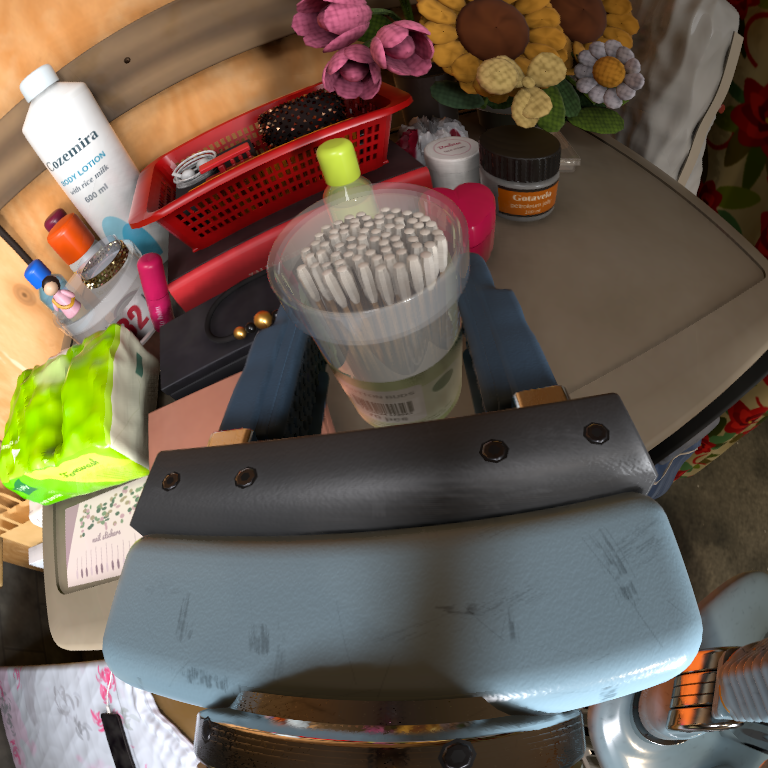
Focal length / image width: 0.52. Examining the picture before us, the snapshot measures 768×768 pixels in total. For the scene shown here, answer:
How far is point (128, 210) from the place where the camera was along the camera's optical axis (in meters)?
0.299

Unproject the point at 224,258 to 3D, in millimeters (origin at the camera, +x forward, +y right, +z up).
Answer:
(280, -123, 96)

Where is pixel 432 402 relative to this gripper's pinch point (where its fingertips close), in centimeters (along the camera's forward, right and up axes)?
(-0.4, 1.6, -4.0)

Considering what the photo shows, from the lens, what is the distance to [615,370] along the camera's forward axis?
8.21 inches

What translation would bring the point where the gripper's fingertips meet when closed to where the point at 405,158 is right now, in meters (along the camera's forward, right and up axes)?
(0.152, 0.017, 0.159)

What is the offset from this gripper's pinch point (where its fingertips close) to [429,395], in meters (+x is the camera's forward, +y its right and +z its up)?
(-0.010, 0.014, -0.037)

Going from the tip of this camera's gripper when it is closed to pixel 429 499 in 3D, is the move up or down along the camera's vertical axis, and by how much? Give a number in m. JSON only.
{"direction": "down", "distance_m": 0.050}

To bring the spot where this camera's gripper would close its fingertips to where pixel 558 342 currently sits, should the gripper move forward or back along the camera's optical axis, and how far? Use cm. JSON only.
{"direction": "forward", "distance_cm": 7.8}

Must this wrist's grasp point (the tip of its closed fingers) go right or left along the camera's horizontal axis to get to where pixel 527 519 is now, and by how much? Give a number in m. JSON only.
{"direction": "right", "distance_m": 0.019}

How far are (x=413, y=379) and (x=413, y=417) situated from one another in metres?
0.028

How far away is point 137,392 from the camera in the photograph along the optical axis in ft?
0.783

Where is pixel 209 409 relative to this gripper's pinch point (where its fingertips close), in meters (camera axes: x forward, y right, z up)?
(0.068, -0.104, -0.048)

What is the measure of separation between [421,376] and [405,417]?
27 millimetres

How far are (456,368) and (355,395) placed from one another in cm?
3.8

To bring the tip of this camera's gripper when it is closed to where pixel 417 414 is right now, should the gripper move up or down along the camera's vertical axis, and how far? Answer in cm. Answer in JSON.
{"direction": "down", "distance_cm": 4.4}

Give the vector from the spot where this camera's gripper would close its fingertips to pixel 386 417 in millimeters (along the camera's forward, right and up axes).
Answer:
(1, -1, -46)

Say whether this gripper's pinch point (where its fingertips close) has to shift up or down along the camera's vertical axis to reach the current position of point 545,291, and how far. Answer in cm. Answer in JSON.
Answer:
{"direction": "up", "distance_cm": 3.0}

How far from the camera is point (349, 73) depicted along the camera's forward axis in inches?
8.38

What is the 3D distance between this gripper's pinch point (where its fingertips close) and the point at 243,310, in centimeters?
14.4

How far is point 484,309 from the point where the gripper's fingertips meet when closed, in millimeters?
52
